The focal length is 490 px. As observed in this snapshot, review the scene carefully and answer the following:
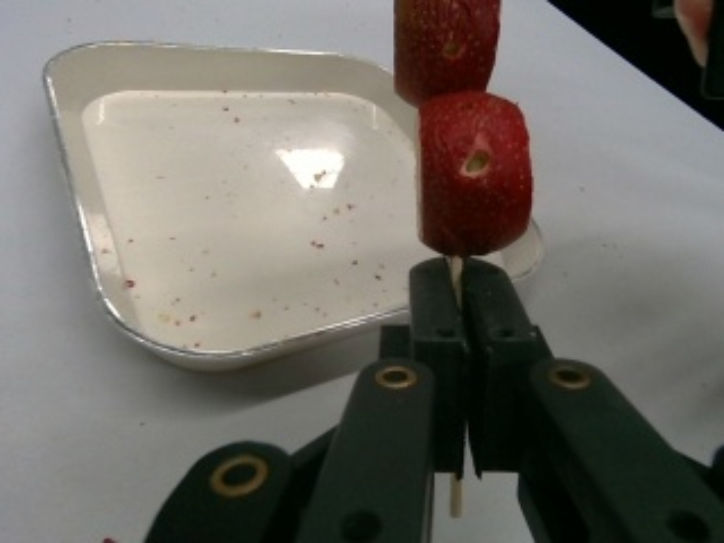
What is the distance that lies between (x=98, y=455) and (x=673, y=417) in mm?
176

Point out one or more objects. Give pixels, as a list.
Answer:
- thin stick (455,496)

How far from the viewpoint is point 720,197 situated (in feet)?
0.986

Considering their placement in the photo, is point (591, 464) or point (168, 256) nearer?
point (591, 464)

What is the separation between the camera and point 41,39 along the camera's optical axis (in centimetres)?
21.9

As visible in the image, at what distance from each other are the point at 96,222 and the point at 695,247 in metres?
0.276

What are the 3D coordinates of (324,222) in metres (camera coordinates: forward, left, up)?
(0.182, 0.013, 0.018)

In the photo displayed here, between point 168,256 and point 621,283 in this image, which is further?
point 621,283

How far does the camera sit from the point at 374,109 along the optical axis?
9.83 inches

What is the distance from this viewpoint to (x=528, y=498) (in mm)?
71

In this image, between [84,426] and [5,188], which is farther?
[5,188]

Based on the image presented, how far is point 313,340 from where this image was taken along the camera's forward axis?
0.129 m

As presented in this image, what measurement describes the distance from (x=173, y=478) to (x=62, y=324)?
0.052 meters

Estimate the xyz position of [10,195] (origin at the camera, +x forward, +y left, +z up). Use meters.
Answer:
(0.159, 0.107, 0.023)

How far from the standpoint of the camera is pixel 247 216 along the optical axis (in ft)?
0.571

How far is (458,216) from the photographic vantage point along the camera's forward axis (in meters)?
0.085

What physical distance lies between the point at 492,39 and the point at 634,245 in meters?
0.185

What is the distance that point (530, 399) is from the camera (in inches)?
2.61
